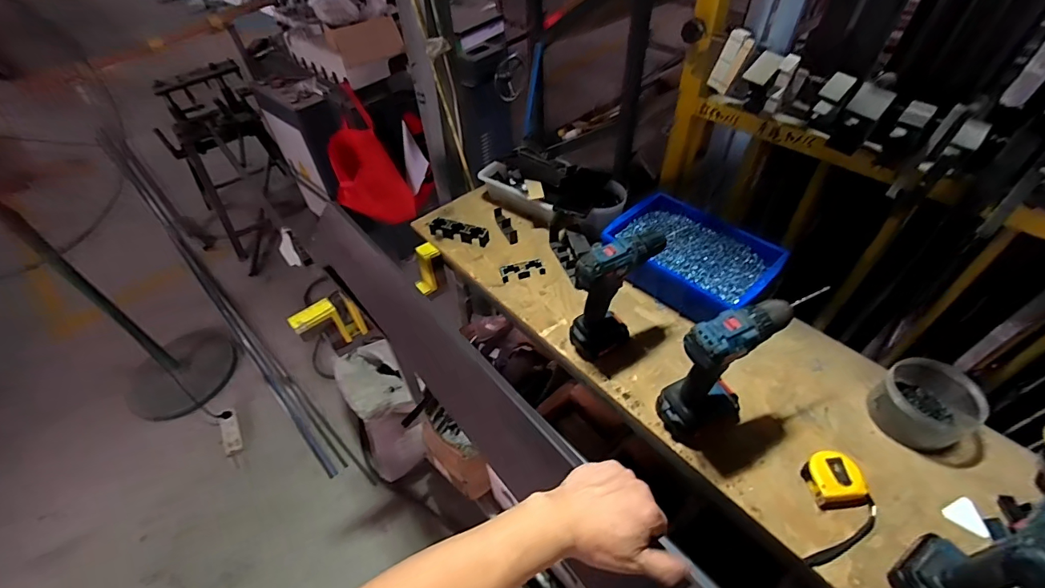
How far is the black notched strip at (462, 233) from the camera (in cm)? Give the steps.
Opposite edges: (428, 226), (489, 237)
Physical size ≈ 13.9 cm
Apparent size = √((489 − 428)² + (237 − 226)²) = 62 px
Focal length ≈ 450 px
Depth = focal length × physical size / apparent size = 450 × 13.9 / 62 = 100.9 cm
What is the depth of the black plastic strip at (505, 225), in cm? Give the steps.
Opposite edges: (496, 208), (515, 243)
Physical size ≈ 9.1 cm
Apparent size = √((515 − 496)² + (243 − 208)²) = 40 px
Depth = focal length × physical size / apparent size = 450 × 9.1 / 40 = 102.4 cm
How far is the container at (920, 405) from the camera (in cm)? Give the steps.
Opposite edges: (887, 370), (967, 435)
Physical size ≈ 15.3 cm
Apparent size = √((967 − 887)² + (435 − 370)²) = 103 px
Depth = focal length × physical size / apparent size = 450 × 15.3 / 103 = 66.8 cm
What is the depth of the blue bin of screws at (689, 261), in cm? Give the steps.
Opposite edges: (610, 223), (767, 295)
Physical size ≈ 34.0 cm
Apparent size = √((767 − 610)² + (295 − 223)²) = 173 px
Depth = focal length × physical size / apparent size = 450 × 34.0 / 173 = 88.4 cm
